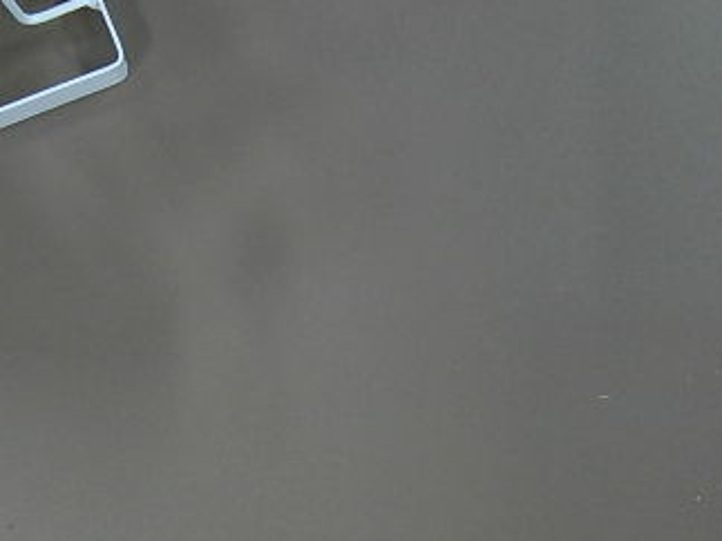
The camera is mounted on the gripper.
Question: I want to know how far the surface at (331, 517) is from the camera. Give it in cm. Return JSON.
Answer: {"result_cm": 35.7}

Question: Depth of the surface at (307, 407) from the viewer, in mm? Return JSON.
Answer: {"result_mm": 363}

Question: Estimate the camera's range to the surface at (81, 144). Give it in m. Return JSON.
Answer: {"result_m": 0.371}

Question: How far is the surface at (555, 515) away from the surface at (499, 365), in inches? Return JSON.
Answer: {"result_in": 2.2}

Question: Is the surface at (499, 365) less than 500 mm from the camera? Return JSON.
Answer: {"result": true}

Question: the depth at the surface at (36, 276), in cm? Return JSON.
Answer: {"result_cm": 36.2}

